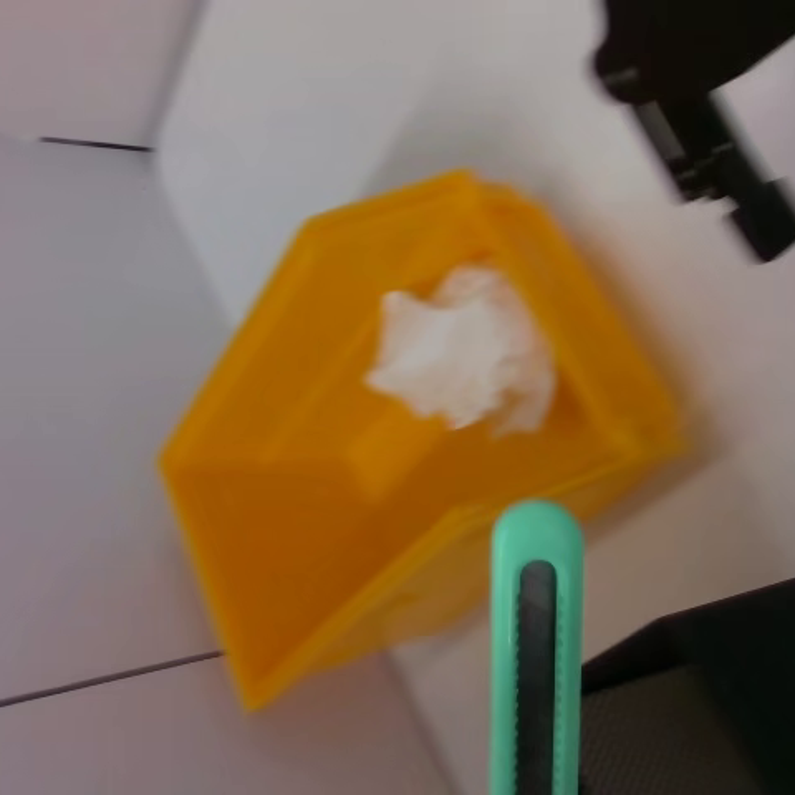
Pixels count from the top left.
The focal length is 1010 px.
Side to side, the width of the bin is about 15.2 cm.
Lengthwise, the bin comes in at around 23.5 cm.
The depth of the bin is 52.8 cm.
